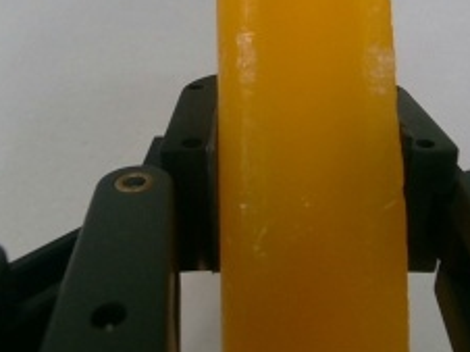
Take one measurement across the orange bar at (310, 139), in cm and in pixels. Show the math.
Physical span ≈ 3.3 cm
Opposite edges: (219, 141), (400, 138)
Span in the image = √((400 − 219)² + (141 − 138)²) = 181 px
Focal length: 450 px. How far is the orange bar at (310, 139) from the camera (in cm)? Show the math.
Depth = focal length × physical span ÷ span in the image = 450 × 3.3 ÷ 181 = 8.2 cm
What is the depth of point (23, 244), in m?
0.166
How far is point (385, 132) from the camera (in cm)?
8.1
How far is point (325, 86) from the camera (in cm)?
8.1
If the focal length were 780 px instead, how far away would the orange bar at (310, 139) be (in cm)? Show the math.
Depth = focal length × physical span ÷ span in the image = 780 × 3.3 ÷ 181 = 14.2 cm
